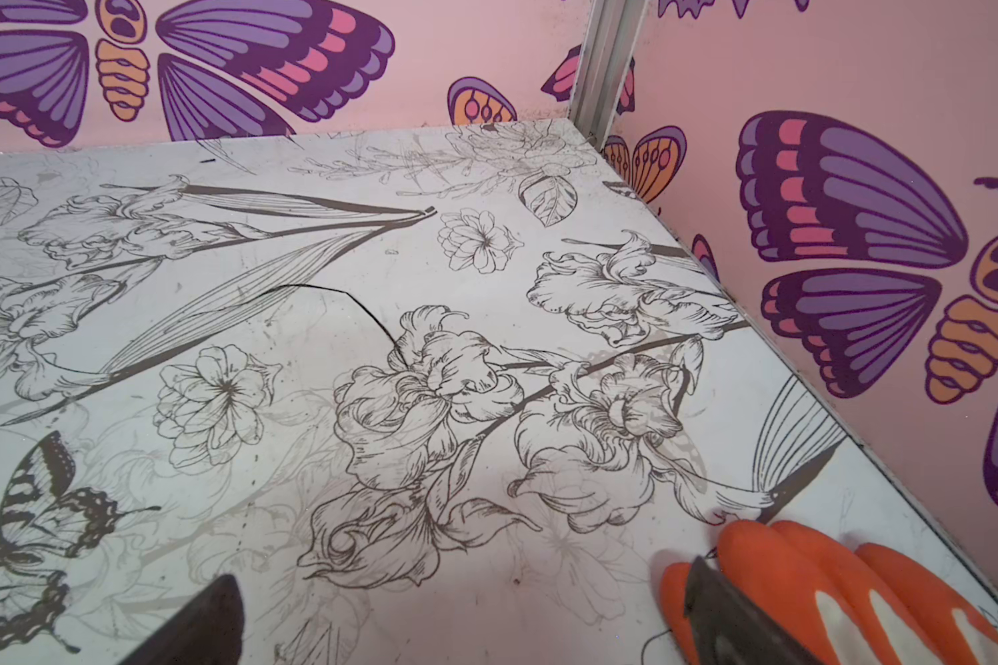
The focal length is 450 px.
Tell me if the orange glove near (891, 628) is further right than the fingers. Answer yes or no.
yes
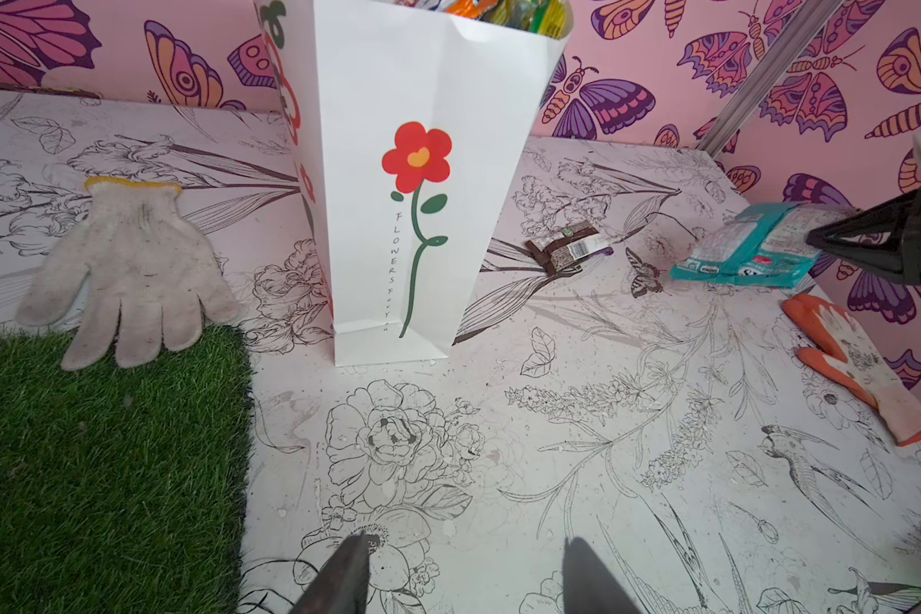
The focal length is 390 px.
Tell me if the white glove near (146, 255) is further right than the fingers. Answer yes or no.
no
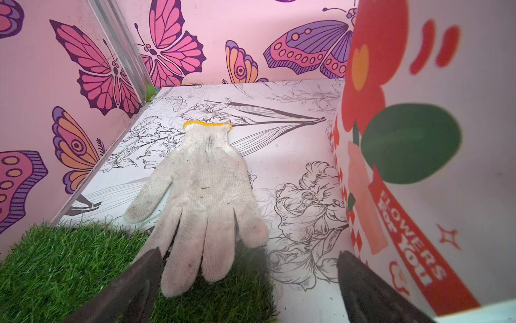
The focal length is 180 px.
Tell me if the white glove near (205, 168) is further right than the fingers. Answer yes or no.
no
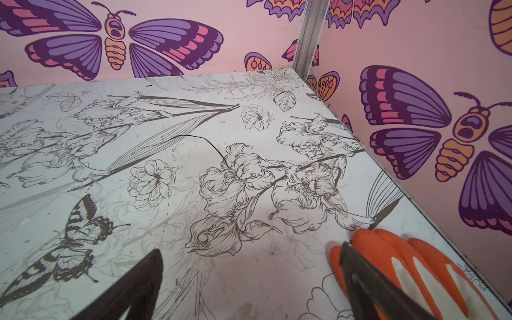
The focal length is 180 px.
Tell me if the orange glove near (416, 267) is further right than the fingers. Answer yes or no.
yes
